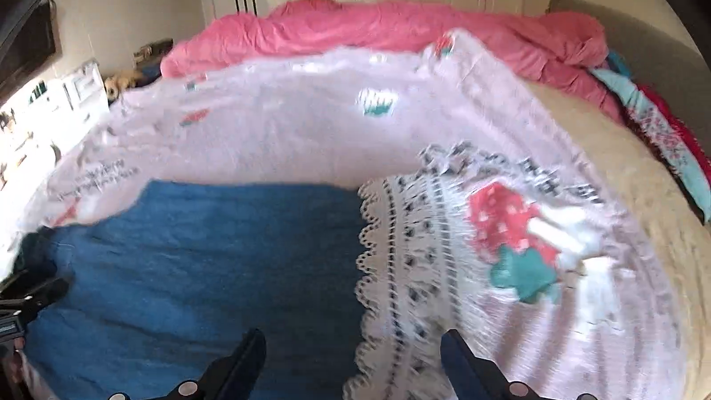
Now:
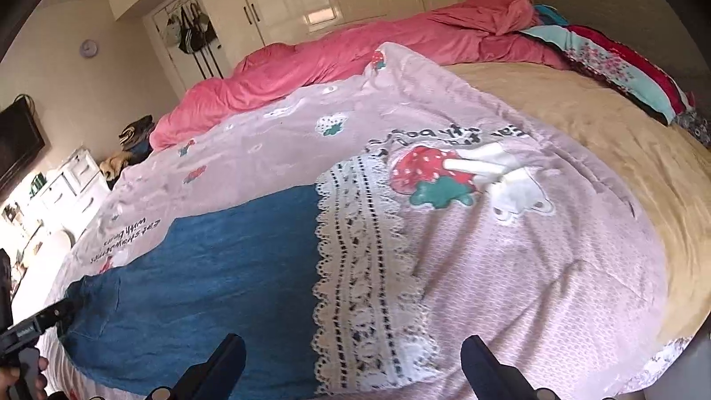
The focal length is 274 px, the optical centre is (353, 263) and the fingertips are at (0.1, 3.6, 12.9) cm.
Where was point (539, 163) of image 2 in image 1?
[614, 253]
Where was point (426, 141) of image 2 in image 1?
[504, 176]
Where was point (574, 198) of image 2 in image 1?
[642, 319]
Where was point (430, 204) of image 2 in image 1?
[514, 290]
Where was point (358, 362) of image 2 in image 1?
out of view
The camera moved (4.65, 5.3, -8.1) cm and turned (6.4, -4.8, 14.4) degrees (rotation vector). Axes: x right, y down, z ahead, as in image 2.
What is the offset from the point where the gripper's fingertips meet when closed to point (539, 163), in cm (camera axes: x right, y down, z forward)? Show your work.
Same point in image 1: (614, 253)
Lens distortion: too large to triangulate
Depth: about 22.8 cm
Right of the camera: about 19.9 cm
Down from the camera: about -10.6 cm
From the fingertips = (right, down, depth) - fingertips = (19.9, -10.6, 22.8) - (0.1, 3.6, 12.9) = (19.8, -14.2, 9.9) cm
Would closing now pinch that exact spot? no
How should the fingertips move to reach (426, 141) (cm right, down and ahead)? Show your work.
Same point in image 1: (504, 176)
Lens distortion: too large to triangulate
Depth: about 28.3 cm
Right of the camera: about 8.4 cm
Down from the camera: about -13.9 cm
From the fingertips = (right, down, depth) - fingertips = (8.4, -13.9, 28.3) - (0.1, 3.6, 12.9) = (8.3, -17.5, 15.4) cm
Would closing now pinch that exact spot? no
